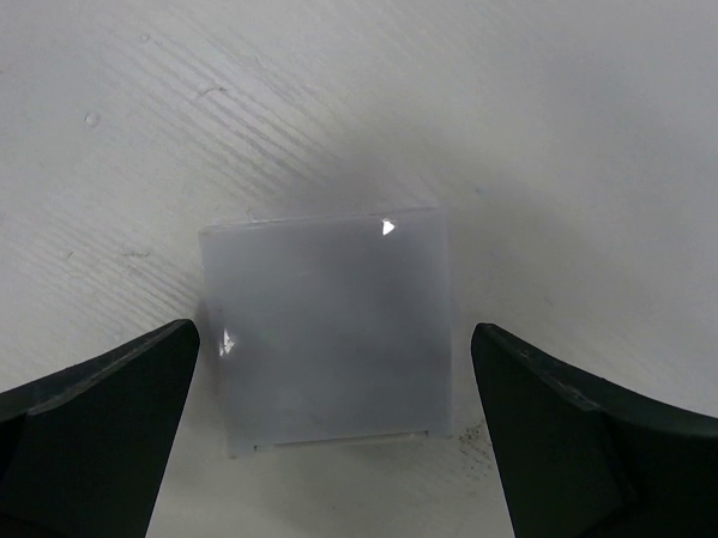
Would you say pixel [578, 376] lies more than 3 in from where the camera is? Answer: Yes.
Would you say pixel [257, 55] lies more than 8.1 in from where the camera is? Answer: No.
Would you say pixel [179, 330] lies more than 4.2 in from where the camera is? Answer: Yes.
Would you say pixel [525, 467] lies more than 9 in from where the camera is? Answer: No.
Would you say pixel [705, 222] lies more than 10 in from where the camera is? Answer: No.
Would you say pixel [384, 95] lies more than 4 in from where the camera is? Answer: Yes.
